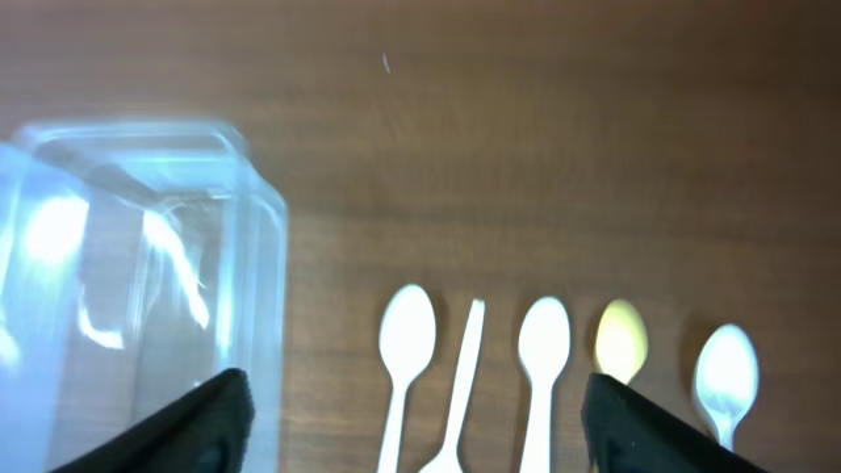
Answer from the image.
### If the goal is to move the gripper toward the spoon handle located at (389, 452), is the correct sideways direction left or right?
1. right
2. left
2

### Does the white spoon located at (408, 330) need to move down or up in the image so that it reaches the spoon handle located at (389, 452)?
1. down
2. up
1

